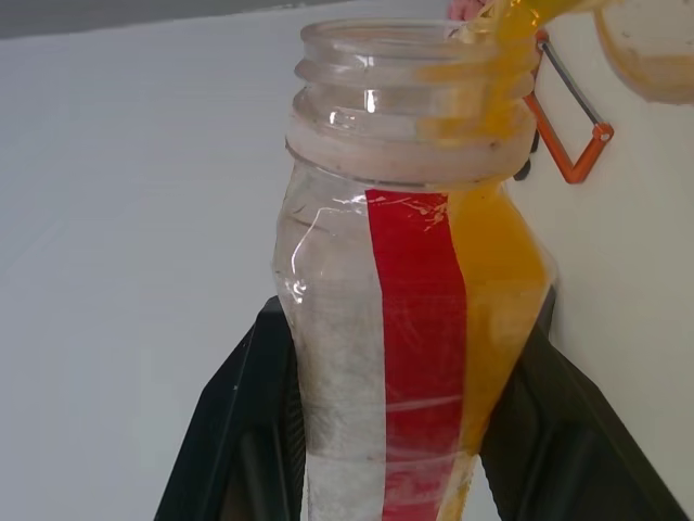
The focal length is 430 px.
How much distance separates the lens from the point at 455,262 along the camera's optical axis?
62 mm

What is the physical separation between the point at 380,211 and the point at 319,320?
0.019 m

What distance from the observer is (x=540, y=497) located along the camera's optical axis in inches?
2.47

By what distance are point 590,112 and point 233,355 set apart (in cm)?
40.2

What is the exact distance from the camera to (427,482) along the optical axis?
0.079 metres

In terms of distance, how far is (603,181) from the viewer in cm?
36.0

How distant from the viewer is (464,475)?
81 millimetres

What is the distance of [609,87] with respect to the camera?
0.339 meters

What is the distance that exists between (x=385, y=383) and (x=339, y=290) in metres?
0.017

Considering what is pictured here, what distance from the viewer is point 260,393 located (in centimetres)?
6.2

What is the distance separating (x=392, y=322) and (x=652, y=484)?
1.66 inches

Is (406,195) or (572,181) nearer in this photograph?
(406,195)

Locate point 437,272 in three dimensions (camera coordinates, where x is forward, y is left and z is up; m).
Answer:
(0.061, -0.013, -0.001)

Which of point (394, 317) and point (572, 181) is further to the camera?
point (572, 181)

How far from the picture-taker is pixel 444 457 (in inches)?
2.96

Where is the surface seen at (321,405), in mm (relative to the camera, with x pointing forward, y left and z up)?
(72, 4, -24)

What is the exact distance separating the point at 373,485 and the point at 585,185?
1.288 feet

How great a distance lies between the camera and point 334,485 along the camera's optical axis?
0.082 meters

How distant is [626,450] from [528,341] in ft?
0.065

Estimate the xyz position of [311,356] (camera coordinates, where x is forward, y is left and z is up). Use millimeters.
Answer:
(69, 6, -15)
